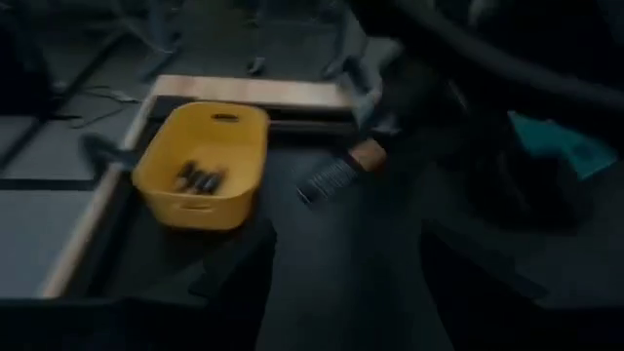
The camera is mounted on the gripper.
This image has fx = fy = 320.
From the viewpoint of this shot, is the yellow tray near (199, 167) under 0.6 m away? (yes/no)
yes
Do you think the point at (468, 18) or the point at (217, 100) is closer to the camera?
the point at (468, 18)
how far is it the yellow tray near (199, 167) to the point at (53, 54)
around 2.55 m
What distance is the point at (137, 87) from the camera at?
around 1.99 m
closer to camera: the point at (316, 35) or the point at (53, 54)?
the point at (53, 54)
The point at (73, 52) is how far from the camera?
around 2.17 m
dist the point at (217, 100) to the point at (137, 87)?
around 1.89 m
